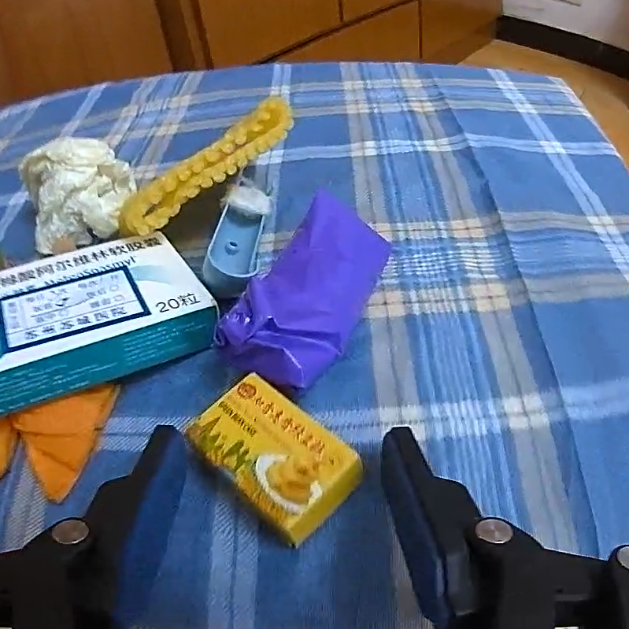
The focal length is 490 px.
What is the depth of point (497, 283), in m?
0.165
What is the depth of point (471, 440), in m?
0.128
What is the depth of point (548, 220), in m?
0.181
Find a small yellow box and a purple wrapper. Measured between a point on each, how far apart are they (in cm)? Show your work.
Small yellow box: pixel (283, 460), depth ≈ 11.5 cm
Purple wrapper: pixel (296, 315), depth ≈ 13.7 cm
Gap across the image ≈ 3.6 cm
Depth gap = 13.7 - 11.5 = 2.2 cm
Straight-line distance = √(gap across the image² + depth gap²) = √(3.6² + 2.2²) = 4.2 cm
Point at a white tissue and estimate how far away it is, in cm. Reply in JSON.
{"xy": [77, 183], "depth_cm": 19.4}
